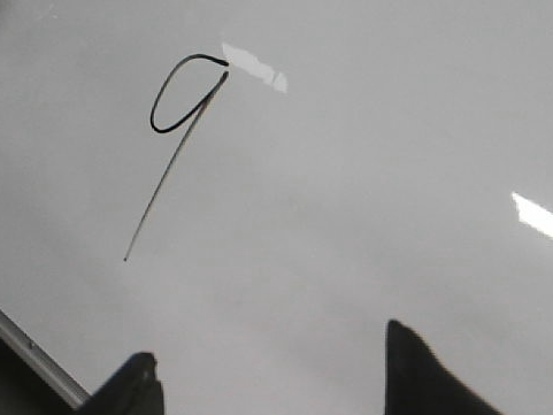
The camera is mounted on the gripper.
Input: How far does the whiteboard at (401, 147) sit to either side of the jaws?
Output: right 78 millimeters
Input: Along the approach direction, how far is the whiteboard past the fingertips?
Output: about 247 millimeters
